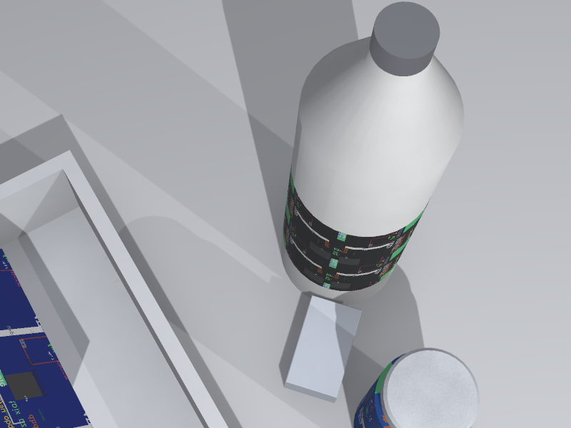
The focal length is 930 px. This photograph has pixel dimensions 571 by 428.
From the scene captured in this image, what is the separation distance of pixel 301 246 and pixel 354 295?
3.07 inches

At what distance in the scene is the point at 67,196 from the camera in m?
0.682

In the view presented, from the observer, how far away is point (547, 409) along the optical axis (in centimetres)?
67.2

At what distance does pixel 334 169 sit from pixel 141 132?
29.7 centimetres

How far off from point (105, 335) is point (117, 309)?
21mm

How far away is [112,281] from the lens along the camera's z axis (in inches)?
27.10

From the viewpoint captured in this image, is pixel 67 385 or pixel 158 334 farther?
pixel 158 334

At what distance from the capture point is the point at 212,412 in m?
0.586

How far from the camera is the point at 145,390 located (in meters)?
0.661

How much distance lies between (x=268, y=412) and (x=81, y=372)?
0.449ft

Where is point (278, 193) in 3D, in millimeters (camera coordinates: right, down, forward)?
(-6, -16, 723)

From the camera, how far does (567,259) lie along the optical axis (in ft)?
2.345

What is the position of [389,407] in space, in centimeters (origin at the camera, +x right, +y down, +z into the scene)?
(6.0, 11.1, 53.3)

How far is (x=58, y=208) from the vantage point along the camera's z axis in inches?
27.23

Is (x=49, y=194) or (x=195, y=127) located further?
(x=195, y=127)

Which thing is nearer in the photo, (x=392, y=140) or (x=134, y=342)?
(x=392, y=140)

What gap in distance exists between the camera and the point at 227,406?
66.3 centimetres
